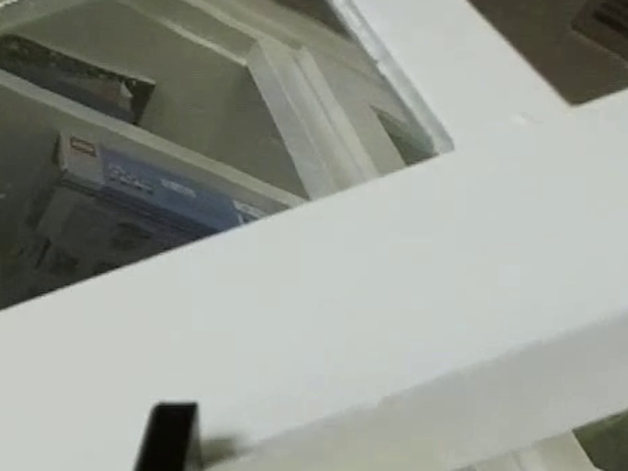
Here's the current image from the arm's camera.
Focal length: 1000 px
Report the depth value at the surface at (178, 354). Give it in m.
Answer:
0.175 meters
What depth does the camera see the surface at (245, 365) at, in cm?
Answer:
17.0 centimeters
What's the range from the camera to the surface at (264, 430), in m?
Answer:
0.159 meters
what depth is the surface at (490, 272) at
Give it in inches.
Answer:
6.9 inches
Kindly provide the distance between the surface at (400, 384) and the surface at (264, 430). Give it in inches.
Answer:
0.9 inches
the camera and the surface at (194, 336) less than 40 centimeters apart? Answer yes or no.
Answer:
yes
